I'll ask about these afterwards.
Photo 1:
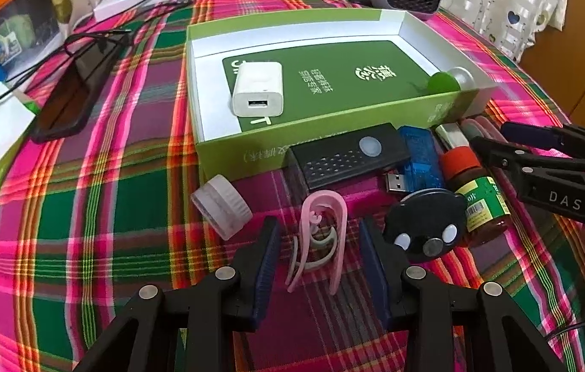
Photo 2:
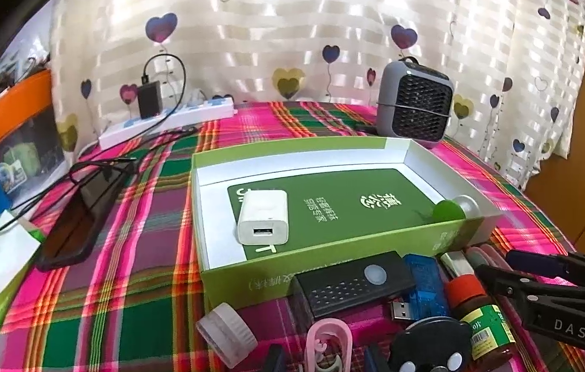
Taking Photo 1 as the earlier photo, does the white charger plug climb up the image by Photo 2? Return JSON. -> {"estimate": "no"}
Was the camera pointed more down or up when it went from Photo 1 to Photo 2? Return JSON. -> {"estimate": "up"}
